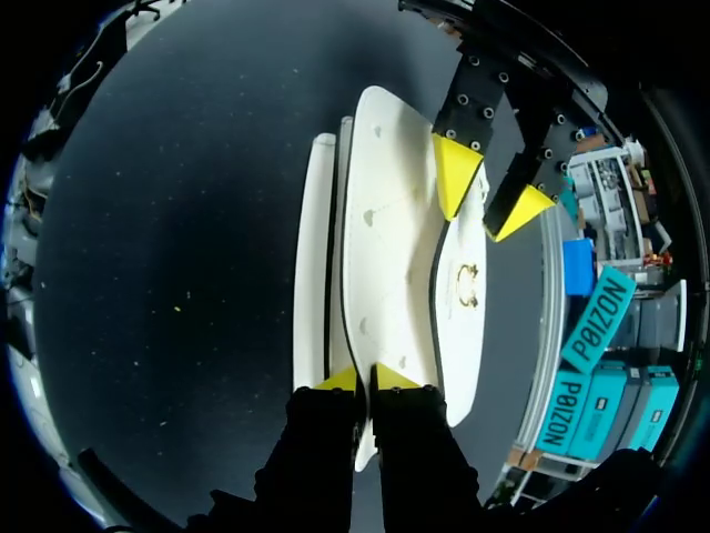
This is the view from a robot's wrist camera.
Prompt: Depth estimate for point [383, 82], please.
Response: 7.1 in

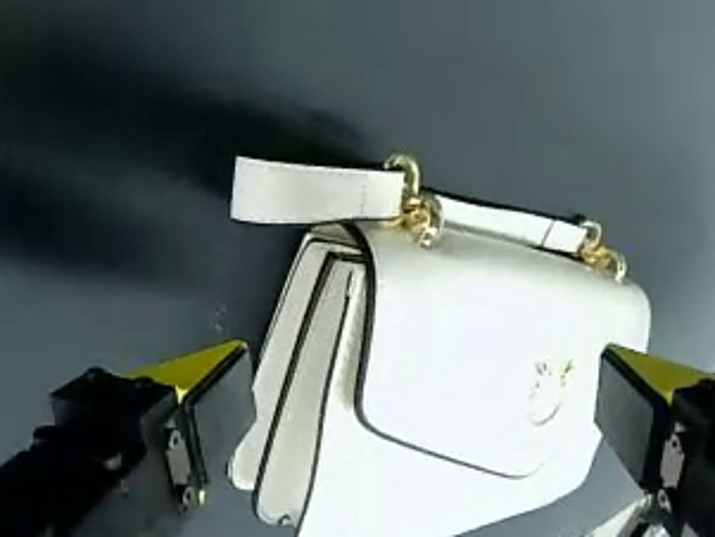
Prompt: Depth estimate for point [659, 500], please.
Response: 3.0 in

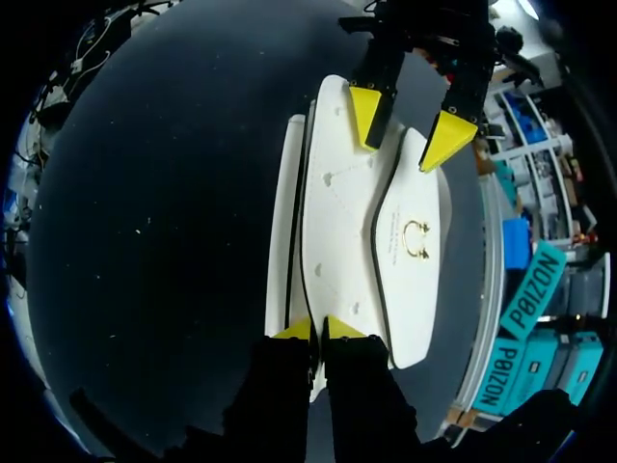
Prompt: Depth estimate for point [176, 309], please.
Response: 3.8 in

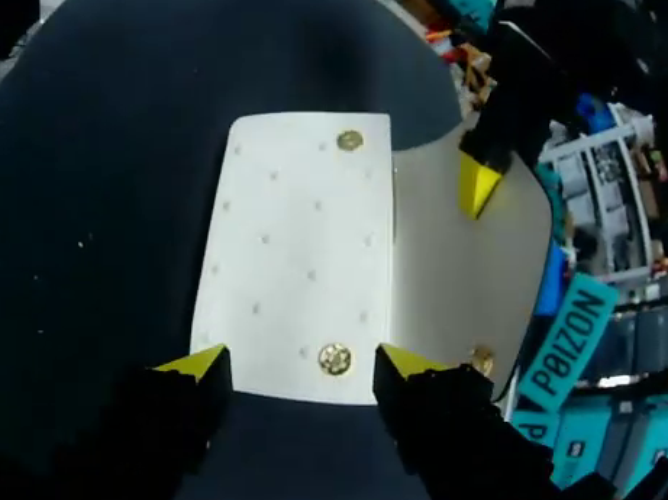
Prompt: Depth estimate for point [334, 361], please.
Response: 6.9 in

